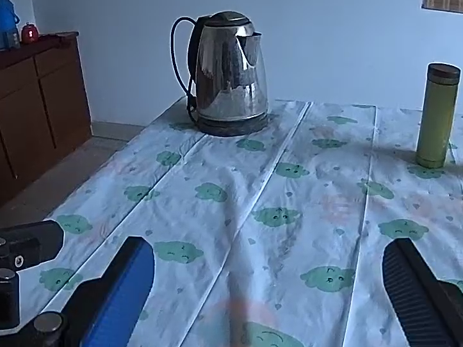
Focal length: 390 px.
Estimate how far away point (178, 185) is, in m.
0.657
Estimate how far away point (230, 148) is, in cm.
77.6
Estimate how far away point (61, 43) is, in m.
2.276
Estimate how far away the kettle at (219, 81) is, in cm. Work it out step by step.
Physical span ≈ 25.6 cm
Endpoints: (212, 15), (225, 136)
Span in pixels = √((225 - 212)² + (136 - 15)²) = 122 px
Depth = focal length × physical span / span in pixels = 390 × 25.6 / 122 = 81.8 cm
